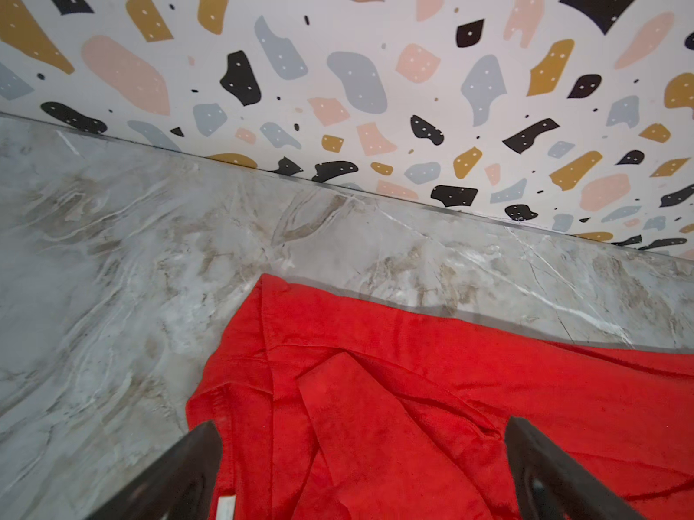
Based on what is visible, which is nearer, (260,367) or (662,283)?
(260,367)

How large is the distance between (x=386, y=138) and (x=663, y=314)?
418 millimetres

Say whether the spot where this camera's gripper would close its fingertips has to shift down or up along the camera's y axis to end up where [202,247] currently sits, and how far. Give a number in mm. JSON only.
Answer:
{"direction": "up", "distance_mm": 64}

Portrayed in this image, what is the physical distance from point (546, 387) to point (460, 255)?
0.498 feet

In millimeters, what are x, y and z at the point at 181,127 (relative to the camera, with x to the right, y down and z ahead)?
(-159, -120, 299)

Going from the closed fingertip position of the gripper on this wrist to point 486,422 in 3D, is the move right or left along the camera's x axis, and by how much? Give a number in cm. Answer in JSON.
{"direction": "right", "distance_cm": 12.4}

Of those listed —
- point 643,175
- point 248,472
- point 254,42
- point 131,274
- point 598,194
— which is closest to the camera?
point 248,472

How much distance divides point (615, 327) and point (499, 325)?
0.533 feet

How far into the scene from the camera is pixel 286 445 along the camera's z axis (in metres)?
0.220

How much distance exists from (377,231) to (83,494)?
0.291 meters

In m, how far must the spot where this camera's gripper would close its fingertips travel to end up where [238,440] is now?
0.164

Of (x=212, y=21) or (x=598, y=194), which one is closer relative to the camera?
(x=212, y=21)

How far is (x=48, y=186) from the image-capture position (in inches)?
10.55

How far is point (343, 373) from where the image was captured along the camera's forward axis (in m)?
0.243

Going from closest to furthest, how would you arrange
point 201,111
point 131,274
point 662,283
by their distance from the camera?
point 131,274, point 201,111, point 662,283

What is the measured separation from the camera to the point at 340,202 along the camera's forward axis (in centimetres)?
32.1

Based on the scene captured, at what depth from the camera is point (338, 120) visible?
0.281 m

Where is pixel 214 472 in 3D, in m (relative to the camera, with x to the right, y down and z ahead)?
(-0.041, 0.062, 0.091)

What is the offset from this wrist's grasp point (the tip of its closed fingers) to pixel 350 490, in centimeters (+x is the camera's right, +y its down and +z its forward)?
(-0.2, 10.9, 12.3)

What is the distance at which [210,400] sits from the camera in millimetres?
218

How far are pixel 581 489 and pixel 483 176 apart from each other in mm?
320

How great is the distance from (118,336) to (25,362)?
0.177 feet

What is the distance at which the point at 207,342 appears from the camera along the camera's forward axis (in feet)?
0.793

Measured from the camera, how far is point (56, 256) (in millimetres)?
247

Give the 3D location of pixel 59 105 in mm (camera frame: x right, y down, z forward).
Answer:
(-259, -131, 287)

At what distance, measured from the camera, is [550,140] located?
0.921 ft

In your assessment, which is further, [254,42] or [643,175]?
[643,175]
